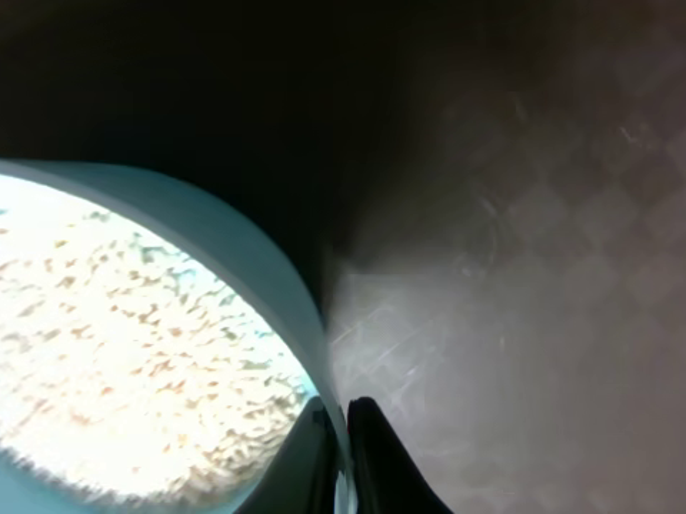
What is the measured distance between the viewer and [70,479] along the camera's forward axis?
0.440 feet

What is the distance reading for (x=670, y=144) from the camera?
107 mm

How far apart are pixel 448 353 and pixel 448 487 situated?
5.4cm

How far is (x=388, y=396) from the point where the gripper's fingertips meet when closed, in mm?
46

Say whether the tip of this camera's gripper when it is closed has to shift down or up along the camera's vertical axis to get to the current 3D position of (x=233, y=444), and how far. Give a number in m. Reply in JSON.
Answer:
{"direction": "down", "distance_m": 0.019}

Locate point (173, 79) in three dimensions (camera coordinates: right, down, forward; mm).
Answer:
(-38, -39, 102)

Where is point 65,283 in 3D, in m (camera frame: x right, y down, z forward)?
(-0.070, 0.007, 0.115)

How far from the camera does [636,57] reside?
0.099m

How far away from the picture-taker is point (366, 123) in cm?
10.5

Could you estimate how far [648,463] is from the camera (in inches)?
5.80

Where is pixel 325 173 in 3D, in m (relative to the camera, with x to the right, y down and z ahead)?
(-0.004, -0.020, 0.110)

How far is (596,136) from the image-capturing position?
106 mm

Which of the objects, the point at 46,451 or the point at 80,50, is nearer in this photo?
the point at 80,50

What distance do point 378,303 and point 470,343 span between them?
0.096 ft

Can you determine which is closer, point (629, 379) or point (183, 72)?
point (183, 72)

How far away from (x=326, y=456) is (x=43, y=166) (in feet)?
0.303

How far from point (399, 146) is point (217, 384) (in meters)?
0.078

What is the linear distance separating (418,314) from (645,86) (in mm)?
74

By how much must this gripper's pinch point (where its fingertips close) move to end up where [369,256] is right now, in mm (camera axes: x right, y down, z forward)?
(9, -34, 24)

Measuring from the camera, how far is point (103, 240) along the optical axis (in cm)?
11.2

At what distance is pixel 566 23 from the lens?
0.097 metres

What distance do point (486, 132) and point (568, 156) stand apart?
2.0cm

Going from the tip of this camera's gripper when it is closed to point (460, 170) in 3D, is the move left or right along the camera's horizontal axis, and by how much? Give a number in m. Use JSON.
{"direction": "right", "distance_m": 0.030}

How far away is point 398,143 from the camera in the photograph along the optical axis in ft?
0.352

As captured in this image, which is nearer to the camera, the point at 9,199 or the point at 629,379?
the point at 9,199
